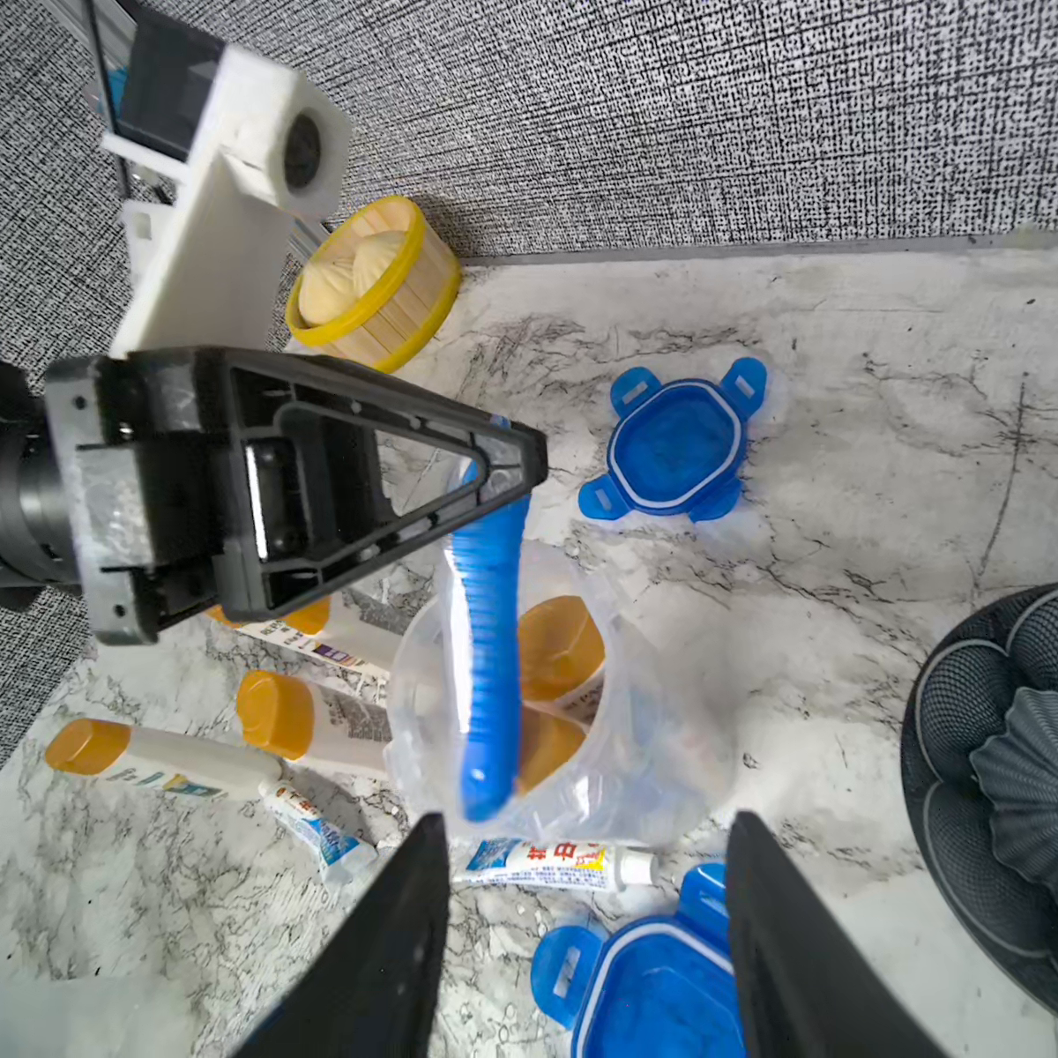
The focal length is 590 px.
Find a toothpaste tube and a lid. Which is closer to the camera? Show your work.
Toothpaste tube: pixel (571, 865), depth ~ 26.9 cm
Lid: pixel (90, 743), depth ~ 30.6 cm
Depths: 26.9 < 30.6
Answer: toothpaste tube
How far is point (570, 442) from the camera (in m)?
0.41
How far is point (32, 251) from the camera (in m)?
0.57
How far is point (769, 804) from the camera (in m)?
0.25
